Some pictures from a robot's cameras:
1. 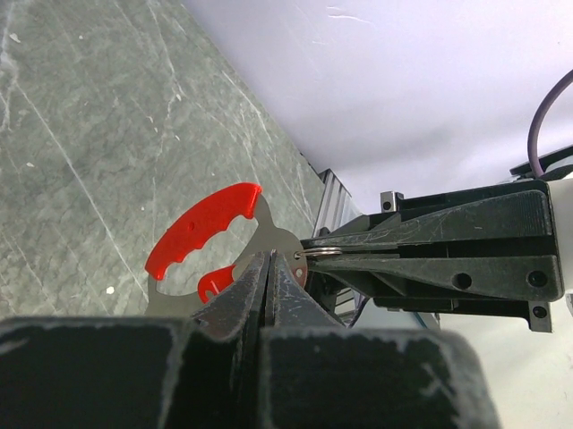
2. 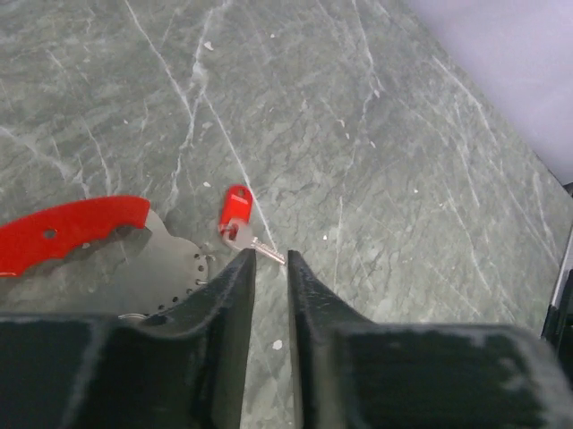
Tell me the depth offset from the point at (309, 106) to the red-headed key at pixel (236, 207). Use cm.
-7.9
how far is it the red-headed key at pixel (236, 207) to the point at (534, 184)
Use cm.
44.5
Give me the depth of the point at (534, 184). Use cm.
48.6
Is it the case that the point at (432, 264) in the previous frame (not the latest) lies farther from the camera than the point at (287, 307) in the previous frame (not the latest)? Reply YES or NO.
YES
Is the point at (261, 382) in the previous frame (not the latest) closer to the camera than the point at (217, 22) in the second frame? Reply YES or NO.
YES
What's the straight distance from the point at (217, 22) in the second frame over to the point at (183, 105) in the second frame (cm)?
10.8
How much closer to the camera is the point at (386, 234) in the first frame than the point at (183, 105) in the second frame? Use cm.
11.2
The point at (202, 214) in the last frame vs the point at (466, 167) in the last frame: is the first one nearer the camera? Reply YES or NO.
YES
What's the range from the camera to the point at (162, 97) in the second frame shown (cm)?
28.1
